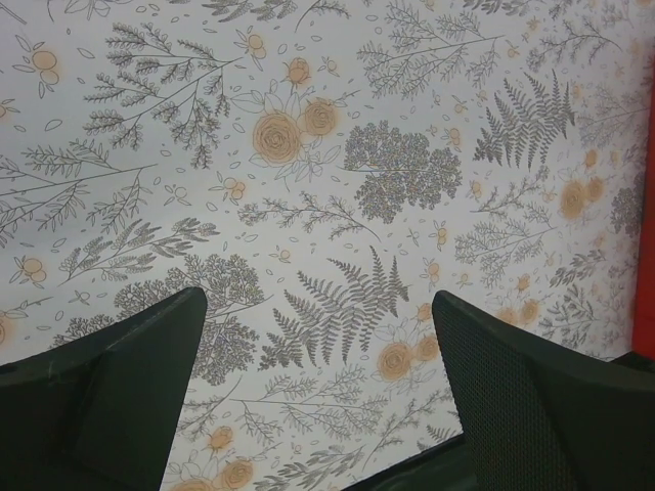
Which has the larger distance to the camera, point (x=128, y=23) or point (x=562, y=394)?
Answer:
point (x=128, y=23)
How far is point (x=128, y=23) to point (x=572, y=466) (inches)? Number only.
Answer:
12.6
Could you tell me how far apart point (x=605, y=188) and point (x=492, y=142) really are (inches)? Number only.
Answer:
7.9
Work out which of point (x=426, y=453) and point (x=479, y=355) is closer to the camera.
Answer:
point (x=479, y=355)
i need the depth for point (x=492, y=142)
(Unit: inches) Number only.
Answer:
16.0
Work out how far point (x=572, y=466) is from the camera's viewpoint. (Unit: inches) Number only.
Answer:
2.7
